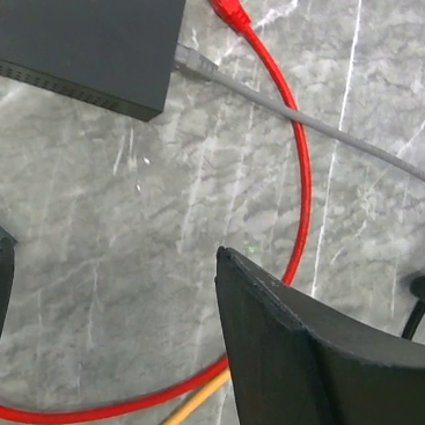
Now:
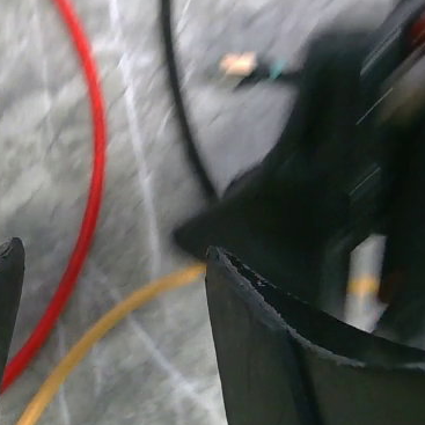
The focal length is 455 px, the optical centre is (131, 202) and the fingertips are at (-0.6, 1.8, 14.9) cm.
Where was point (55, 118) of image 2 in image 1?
[276, 229]
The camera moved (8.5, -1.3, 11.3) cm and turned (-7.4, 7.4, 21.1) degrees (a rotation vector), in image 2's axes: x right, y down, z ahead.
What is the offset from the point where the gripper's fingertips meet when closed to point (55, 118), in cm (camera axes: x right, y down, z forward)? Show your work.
Same point in image 1: (276, 229)
Lens distortion: small
Corrected for the turn = (276, 229) rotated by (7.4, -7.4, -21.1) degrees = (205, 129)
Parallax in x = 205 - 55 = 150 px
Pixels from centre = 205 - 131 = 74 px
Depth = (focal length · move right - pixels from centre · move ahead) / parallax = (455 · 8.5 - 74 · 11.3) / 150 = (3867.5 - 836.2) / 150 = 3031.3 / 150 = 20.2 cm
Right of the camera = (x - centre x) · depth / focal length = (55 - 131) · 20.2 / 455 = -3.4 cm
Down from the camera = (y - centre y) · depth / focal length = (118 - 202) · 20.2 / 455 = -3.7 cm
From the fingertips = (right, down, depth) - fingertips = (-3.4, -3.7, 20.2) - (-0.6, 1.8, 14.9) = (-2.8, -5.5, 5.3) cm
Between the fingers? no
